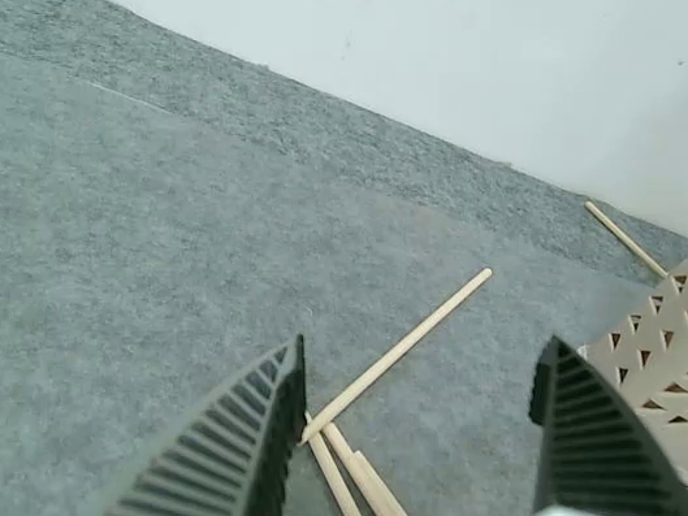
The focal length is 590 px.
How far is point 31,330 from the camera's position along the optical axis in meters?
0.19

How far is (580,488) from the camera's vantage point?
0.09 metres

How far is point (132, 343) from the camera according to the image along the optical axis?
0.20 m

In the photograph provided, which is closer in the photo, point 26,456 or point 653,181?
point 26,456

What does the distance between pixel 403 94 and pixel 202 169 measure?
0.25m

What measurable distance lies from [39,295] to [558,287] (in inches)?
10.08

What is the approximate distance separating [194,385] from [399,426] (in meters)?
0.08

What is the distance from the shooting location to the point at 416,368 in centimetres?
24.0

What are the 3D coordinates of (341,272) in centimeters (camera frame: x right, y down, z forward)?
(-0.1, 0.7, 26.9)

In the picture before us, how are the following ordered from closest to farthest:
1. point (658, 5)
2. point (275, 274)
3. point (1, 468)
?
1. point (1, 468)
2. point (275, 274)
3. point (658, 5)

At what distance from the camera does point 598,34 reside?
0.43 meters

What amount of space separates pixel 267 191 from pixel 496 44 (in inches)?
10.04

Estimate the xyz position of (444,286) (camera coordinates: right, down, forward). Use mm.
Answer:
(49, 14, 289)

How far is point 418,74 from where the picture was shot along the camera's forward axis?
1.514ft

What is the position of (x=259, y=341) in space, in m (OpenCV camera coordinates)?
(-0.032, 0.032, 0.225)

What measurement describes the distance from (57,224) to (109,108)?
0.08m

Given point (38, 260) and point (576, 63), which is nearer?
point (38, 260)

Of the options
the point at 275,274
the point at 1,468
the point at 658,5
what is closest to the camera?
the point at 1,468

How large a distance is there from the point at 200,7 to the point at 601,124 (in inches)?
13.05

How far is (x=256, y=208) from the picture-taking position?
271mm

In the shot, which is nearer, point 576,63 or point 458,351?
point 458,351

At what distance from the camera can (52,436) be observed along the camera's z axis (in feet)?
0.56

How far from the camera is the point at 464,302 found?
0.28 meters
